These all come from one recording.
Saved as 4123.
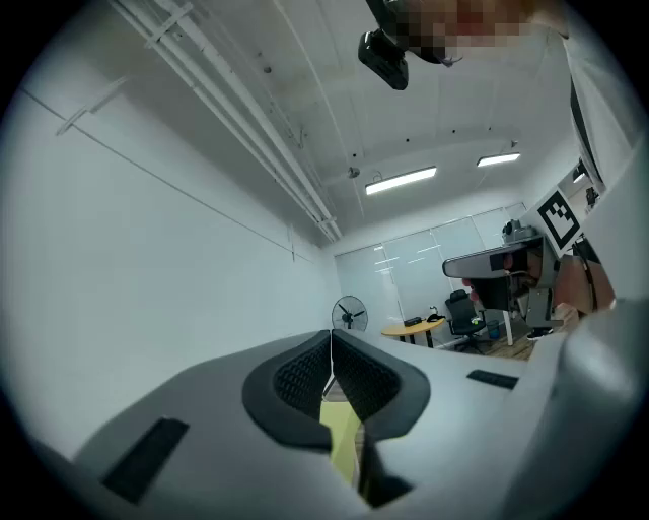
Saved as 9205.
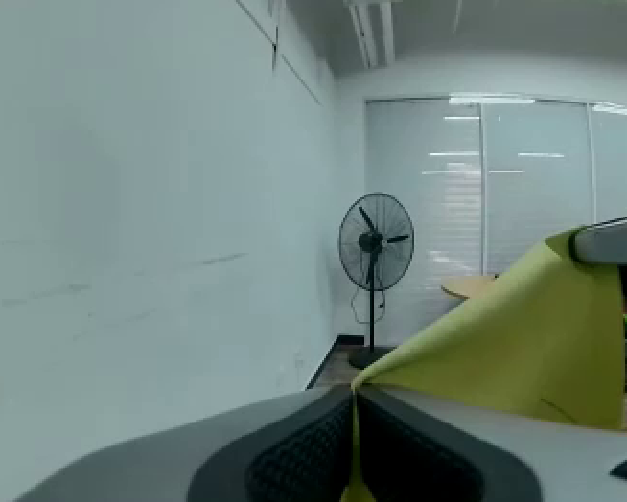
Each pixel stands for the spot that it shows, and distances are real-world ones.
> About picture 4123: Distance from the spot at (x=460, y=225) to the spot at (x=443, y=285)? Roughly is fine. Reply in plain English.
The distance of the spot at (x=443, y=285) from the spot at (x=460, y=225) is about 130 centimeters.
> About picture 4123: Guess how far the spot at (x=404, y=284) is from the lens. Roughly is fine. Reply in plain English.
From where the picture was taken, the spot at (x=404, y=284) is about 264 centimeters away.
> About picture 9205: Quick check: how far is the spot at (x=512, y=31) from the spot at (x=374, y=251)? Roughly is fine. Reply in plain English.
Measured in 3D, the distance from the spot at (x=512, y=31) to the spot at (x=374, y=251) is 239 centimeters.
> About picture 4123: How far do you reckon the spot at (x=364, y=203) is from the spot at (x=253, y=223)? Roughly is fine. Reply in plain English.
The distance from the spot at (x=364, y=203) to the spot at (x=253, y=223) is 269 centimeters.
